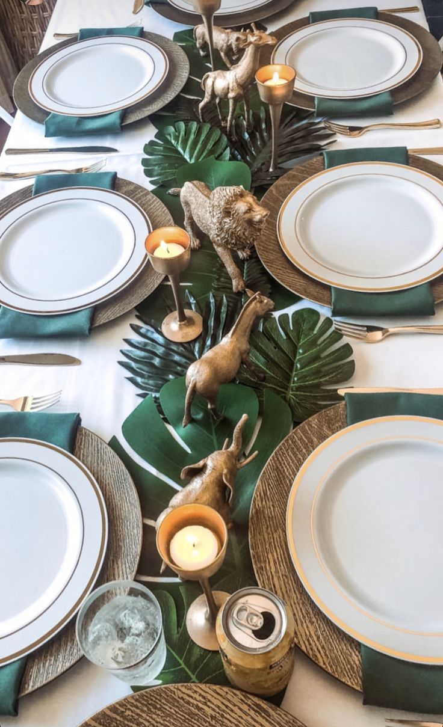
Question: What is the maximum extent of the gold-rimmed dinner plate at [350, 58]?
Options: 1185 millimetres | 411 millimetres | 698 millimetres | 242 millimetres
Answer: 242 millimetres

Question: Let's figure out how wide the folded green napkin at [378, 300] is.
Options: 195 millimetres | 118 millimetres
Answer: 118 millimetres

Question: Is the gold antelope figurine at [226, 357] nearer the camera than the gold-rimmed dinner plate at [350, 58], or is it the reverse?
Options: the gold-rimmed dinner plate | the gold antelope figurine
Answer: the gold antelope figurine

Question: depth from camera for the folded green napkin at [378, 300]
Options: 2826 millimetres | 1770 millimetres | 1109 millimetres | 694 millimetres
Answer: 1109 millimetres

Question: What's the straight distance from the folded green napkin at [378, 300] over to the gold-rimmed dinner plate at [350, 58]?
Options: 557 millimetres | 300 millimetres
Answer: 557 millimetres

